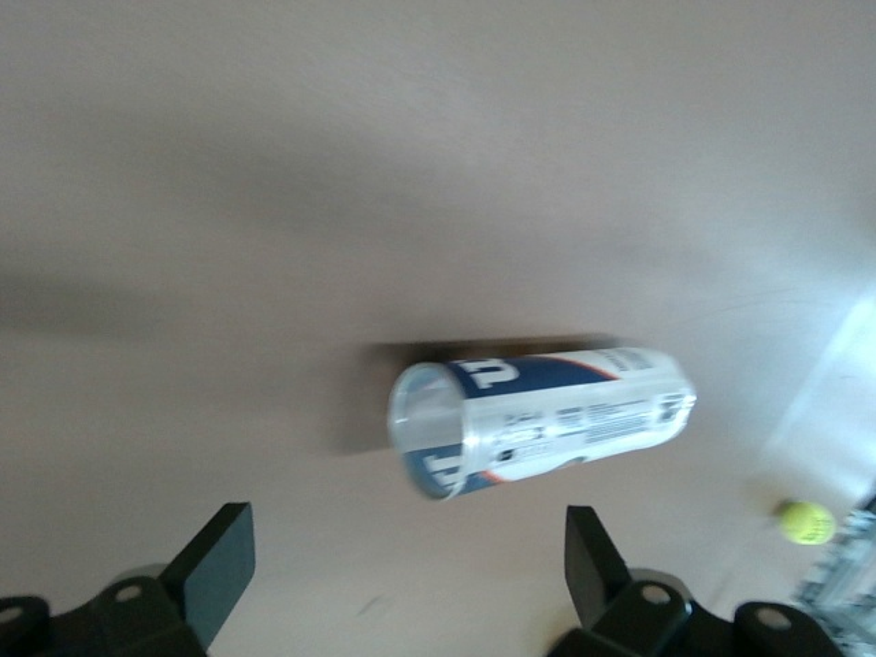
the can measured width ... 2.7 inches.
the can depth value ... 10.7 inches.
